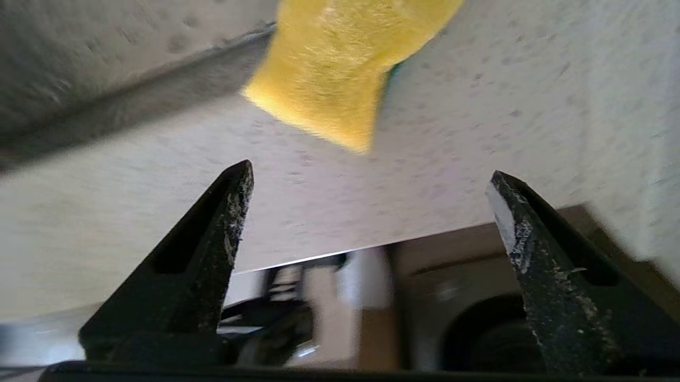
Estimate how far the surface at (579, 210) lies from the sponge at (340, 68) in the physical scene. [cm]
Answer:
14.3
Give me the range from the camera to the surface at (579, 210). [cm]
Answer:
17.4
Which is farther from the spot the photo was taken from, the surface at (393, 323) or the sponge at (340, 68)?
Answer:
surface at (393, 323)
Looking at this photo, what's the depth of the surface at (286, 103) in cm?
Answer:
14.0
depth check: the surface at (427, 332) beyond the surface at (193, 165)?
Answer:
yes
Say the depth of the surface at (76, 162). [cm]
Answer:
18.4
